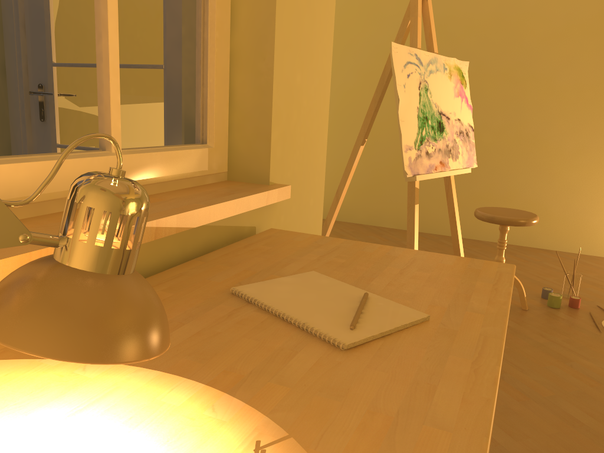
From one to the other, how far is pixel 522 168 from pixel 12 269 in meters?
4.40

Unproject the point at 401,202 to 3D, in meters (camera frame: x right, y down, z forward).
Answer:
(0.94, -0.23, 4.93)

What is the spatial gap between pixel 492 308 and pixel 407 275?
216mm

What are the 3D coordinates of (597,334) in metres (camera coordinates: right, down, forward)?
(1.54, 0.56, 2.73)

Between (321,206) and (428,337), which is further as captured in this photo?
(321,206)

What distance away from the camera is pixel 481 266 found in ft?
4.09

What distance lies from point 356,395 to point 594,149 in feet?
14.2

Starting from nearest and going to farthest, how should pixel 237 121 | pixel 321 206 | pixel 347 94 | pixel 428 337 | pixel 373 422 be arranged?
1. pixel 373 422
2. pixel 428 337
3. pixel 237 121
4. pixel 321 206
5. pixel 347 94

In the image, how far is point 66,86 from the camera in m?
1.04

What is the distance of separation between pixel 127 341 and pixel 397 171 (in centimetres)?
469

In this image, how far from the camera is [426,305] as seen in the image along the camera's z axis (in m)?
0.97

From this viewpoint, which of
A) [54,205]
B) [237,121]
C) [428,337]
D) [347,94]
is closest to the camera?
[428,337]

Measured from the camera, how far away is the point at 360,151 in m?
3.55

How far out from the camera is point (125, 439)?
1.79 ft

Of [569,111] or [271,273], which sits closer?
[271,273]

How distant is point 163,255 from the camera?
1.14 metres

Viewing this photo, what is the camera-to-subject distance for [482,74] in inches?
175

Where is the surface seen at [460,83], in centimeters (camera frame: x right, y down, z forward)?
(106, -95, 348)

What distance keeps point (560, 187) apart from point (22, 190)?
14.3 ft

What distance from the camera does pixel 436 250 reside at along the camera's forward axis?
425 cm

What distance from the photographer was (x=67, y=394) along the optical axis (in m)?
0.62

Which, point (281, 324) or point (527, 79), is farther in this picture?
point (527, 79)

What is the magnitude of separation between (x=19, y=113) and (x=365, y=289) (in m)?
0.73
